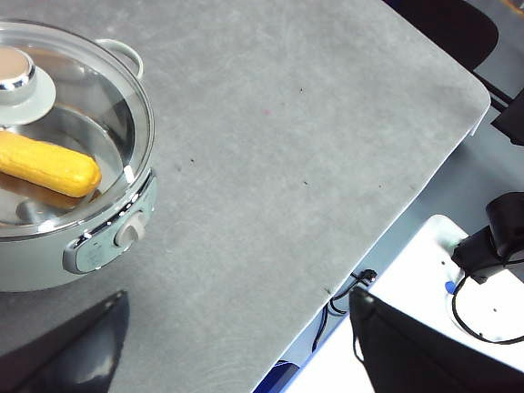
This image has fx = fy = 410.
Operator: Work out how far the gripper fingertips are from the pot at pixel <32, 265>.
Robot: I estimate 28.2 centimeters.
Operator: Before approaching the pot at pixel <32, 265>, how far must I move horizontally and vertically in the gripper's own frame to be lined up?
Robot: Move the gripper 17.6 centimeters to the left and 8.9 centimeters down.
